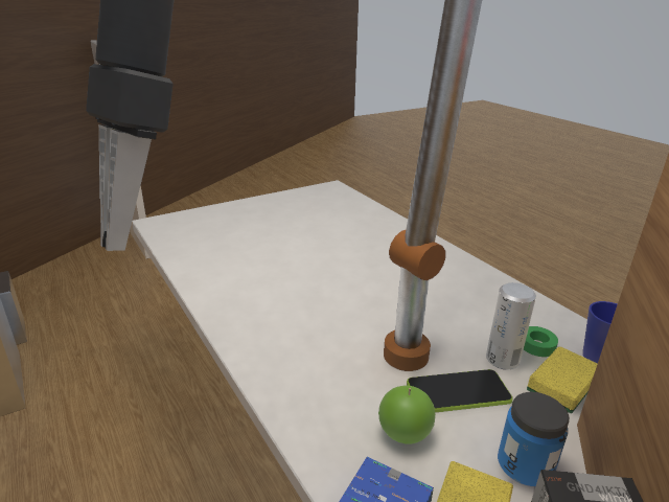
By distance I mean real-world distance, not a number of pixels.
Query: Say how far the point at (512, 274) is from the point at (215, 336).
Result: That's roughly 1933 millimeters.
Query: distance the can located at (510, 325) and the jar located at (532, 436)
Result: My estimate is 208 millimeters.
Query: What's the camera's distance to the point at (524, 464)?
Result: Estimated at 593 millimeters.
Query: How far into the scene is the sponge located at (563, 378), counting from the camera?
Result: About 743 millimeters from the camera.
Query: Out of the phone located at (463, 390) and the jar located at (532, 436), which one is the farther away?
Result: The phone is more distant.
Query: How far into the scene is the can located at (510, 325), counting from the camera?
Result: 755 millimeters or so.
Query: How far back from the lens is the point at (16, 358)?
Result: 1733 millimeters from the camera.
Query: Camera distance of the point at (351, 484)?
Result: 574 millimeters, roughly.
